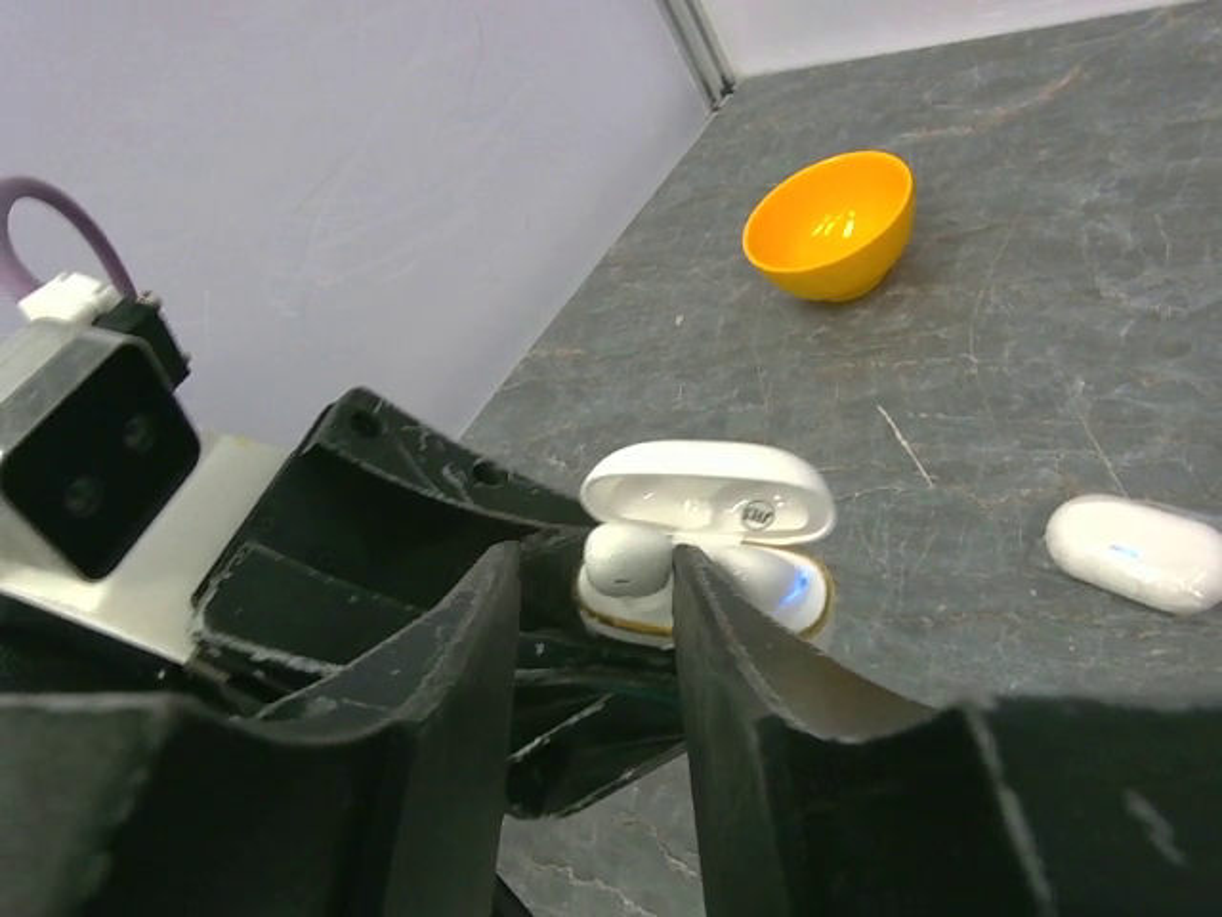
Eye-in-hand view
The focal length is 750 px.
<question>need width of the orange bowl at x=829, y=230</question>
<answer>In reality, the orange bowl at x=829, y=230 is 0.111 m wide.</answer>
<question>At what distance from the camera does the white charging case at x=715, y=495 appear?</question>
<answer>In this image, the depth of the white charging case at x=715, y=495 is roughly 0.152 m.</answer>
<question>please estimate depth for the orange bowl at x=829, y=230</question>
<answer>The camera's distance to the orange bowl at x=829, y=230 comes out to 0.516 m.</answer>
